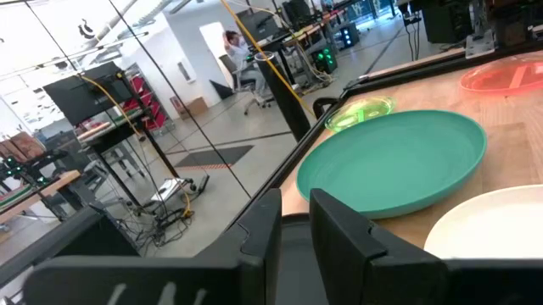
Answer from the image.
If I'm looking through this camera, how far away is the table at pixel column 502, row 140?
14.0 inches
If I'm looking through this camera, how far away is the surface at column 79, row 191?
95.7 inches
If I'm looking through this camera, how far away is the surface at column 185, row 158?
165.9 inches
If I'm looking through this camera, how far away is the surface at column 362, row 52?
189.2 inches
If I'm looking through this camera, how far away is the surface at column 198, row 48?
218.2 inches
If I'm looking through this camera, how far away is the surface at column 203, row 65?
222.3 inches
